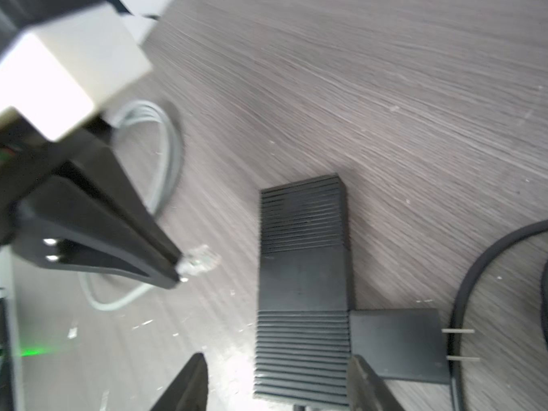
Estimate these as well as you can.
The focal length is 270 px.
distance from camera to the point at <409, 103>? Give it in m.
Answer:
0.217 m, roughly.
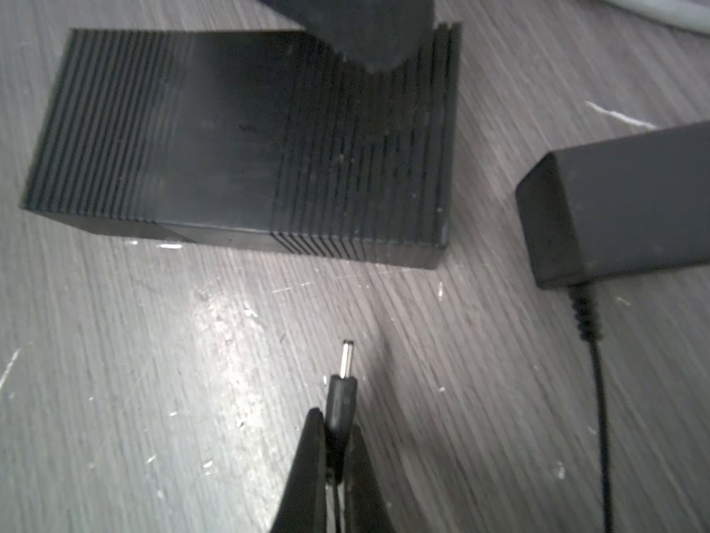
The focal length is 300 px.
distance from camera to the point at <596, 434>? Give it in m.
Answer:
0.092 m, roughly.
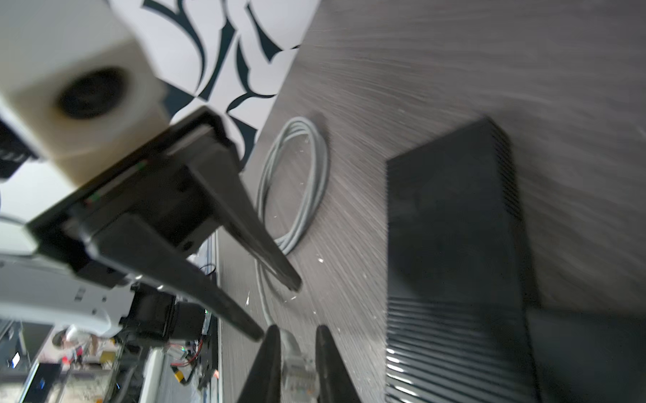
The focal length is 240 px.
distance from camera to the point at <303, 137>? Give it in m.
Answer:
0.368 m, roughly.
